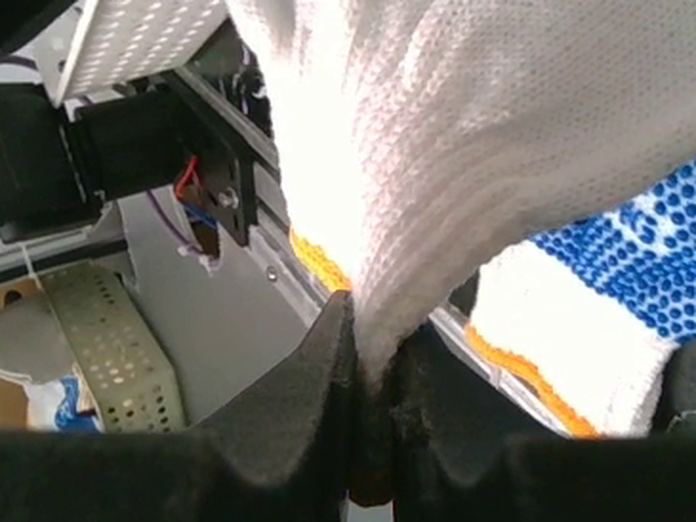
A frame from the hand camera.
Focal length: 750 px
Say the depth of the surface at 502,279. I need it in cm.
23.9 centimeters

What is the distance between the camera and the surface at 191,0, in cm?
31.8 centimeters

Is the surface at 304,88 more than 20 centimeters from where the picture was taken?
nope

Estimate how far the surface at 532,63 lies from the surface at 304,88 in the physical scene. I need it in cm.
4.3 centimeters

